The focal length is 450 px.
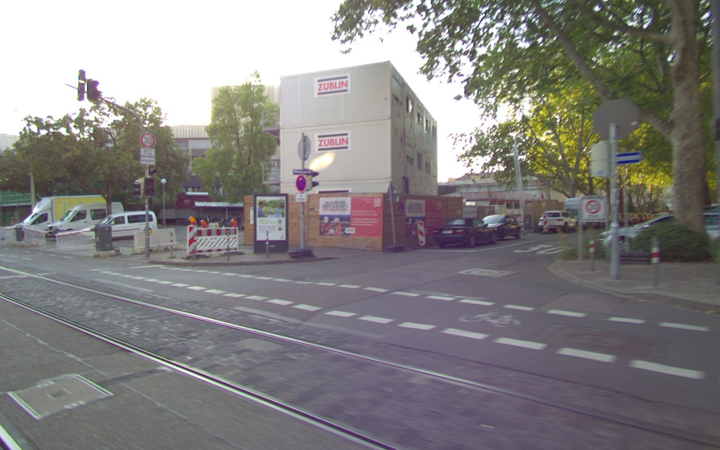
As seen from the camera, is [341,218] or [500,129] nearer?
[341,218]

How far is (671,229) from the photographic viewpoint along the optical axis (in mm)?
12528

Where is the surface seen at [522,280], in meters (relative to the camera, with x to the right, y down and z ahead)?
(3.66, 1.21, 10.40)

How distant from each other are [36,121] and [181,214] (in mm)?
26695

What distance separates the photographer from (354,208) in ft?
66.3

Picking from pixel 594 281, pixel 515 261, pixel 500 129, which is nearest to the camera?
pixel 594 281

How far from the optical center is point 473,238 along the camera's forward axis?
20590mm

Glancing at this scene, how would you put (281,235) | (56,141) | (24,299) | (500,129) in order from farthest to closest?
(500,129) → (56,141) → (281,235) → (24,299)

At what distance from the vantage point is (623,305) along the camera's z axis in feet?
24.9

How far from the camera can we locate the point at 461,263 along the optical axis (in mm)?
13683

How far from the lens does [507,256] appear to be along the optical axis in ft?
52.3

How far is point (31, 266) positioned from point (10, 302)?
7.99m

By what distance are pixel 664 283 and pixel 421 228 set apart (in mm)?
12714

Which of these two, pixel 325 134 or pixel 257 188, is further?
pixel 257 188

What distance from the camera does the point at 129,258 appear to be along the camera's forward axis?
17.9m

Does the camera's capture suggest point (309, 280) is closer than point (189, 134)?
Yes

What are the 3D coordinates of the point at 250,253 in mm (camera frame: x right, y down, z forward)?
(-4451, 1145, 17903)

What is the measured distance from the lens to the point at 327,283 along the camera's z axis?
9.95m

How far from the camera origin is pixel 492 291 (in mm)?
8734

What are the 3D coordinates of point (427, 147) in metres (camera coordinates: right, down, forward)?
(4.63, -5.20, 31.23)

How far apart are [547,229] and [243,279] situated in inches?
1087

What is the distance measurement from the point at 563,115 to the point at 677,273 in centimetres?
4726

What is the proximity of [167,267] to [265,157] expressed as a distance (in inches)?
1215
